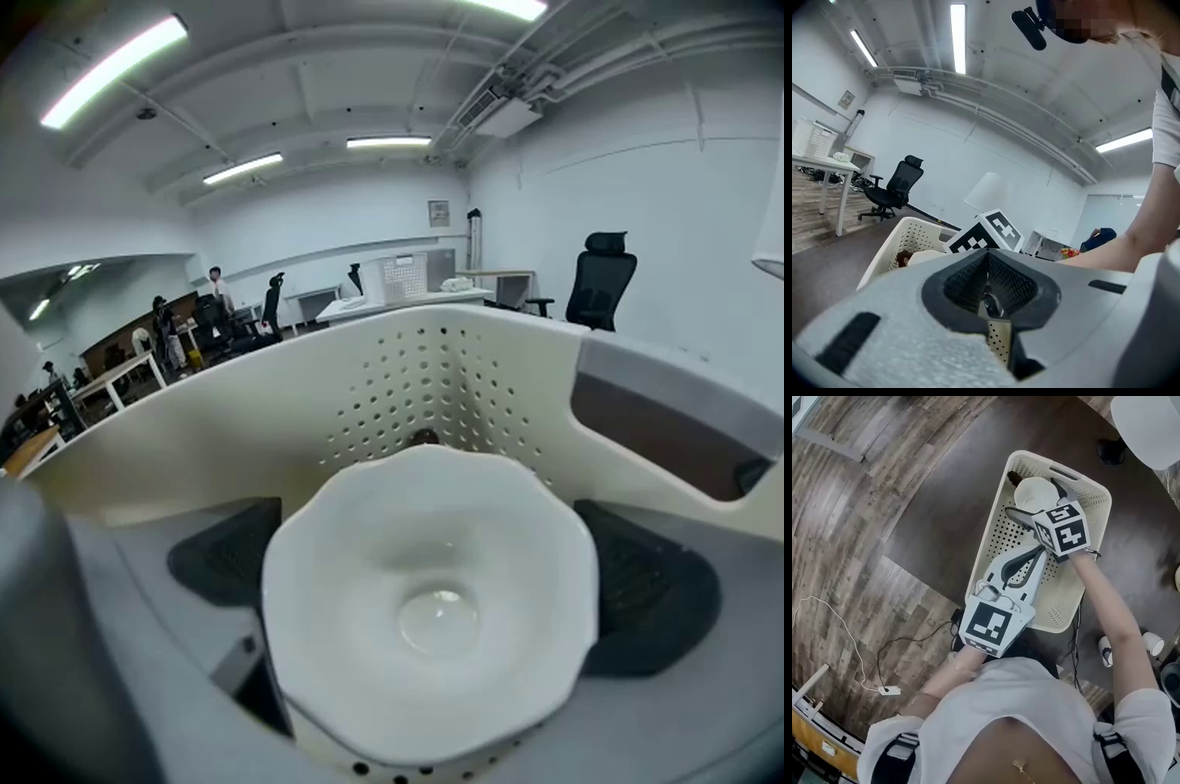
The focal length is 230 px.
Is point [438, 269] nearer the camera than point [216, 351], or is it the reverse?

point [438, 269]

Between point [449, 296] and point [276, 265], what's closest to the camera?

point [449, 296]

Please report the distance between the lens and point [470, 208]. Measure in metres. A rough figure will do.

3.9 m

Determine the distance from point [438, 269] to point [339, 306]. Measure in metres. A rough figure will do.

0.6 m

distance camera point [590, 313]
Measure in metres. A rough figure will do.

0.9 m

